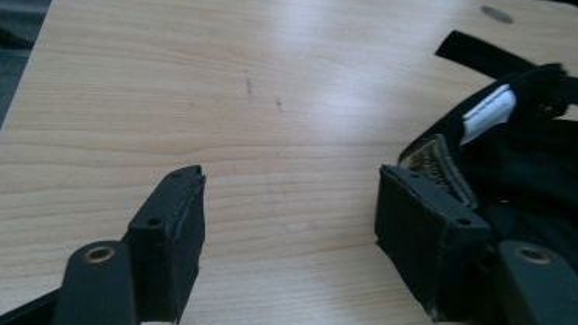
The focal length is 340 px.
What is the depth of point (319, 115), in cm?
24.8
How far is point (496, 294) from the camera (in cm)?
6.4
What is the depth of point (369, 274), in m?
0.174
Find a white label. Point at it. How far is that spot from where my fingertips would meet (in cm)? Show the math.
Where the fingertips would meet: pixel (285, 177), depth ≈ 11.2 cm
White label: pixel (488, 114), depth ≈ 16.1 cm
Ahead = object depth - fingertip depth = 16.1 - 11.2 = 4.9 cm
Right of the fingertips ≈ 10.2 cm
Down from the fingertips ≈ -2.9 cm
Total distance = sqrt(ahead^2 + right^2 + down^2) = sqrt(4.9^2 + 10.2^2 + (-2.9)^2) = 11.7 cm
